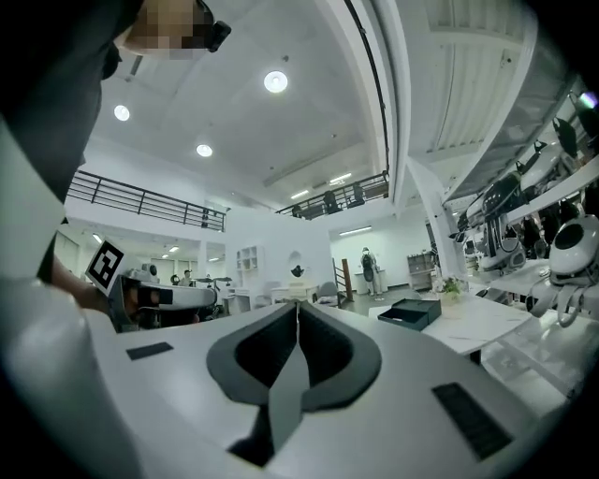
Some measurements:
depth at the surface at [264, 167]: 18.6 feet
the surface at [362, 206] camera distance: 13.9 feet
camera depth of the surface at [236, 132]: 12.4 feet
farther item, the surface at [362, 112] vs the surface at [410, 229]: the surface at [410, 229]
